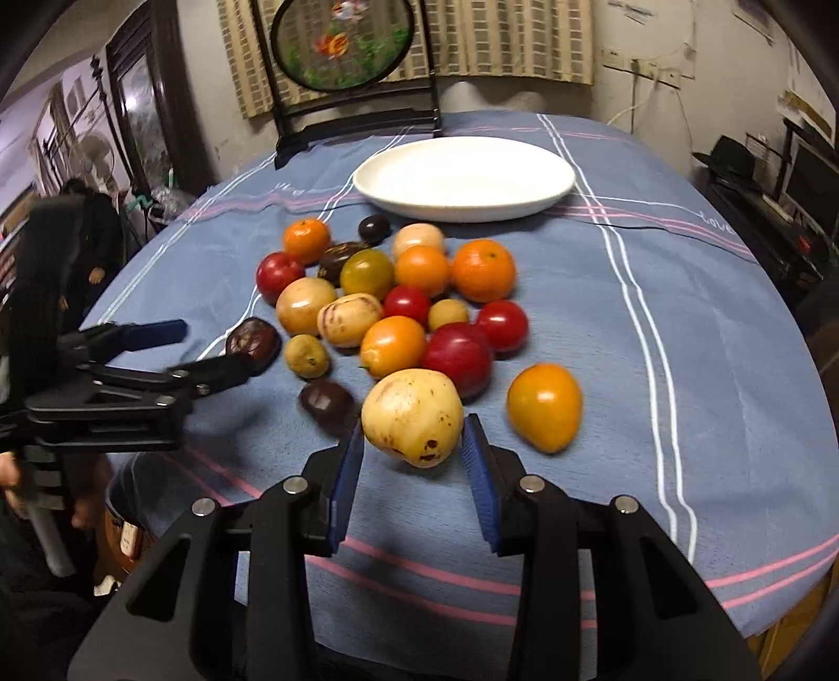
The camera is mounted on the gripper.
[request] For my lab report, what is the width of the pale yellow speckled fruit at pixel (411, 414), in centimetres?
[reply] 4 cm
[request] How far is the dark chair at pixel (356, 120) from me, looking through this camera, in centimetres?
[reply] 56 cm
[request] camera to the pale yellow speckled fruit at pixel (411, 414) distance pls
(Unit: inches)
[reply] 4 in
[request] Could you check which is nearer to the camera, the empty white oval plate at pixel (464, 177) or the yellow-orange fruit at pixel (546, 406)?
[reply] The yellow-orange fruit
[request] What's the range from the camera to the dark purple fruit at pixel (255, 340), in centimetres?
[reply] 20 cm
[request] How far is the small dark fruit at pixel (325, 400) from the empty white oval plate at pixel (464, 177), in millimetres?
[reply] 332 mm
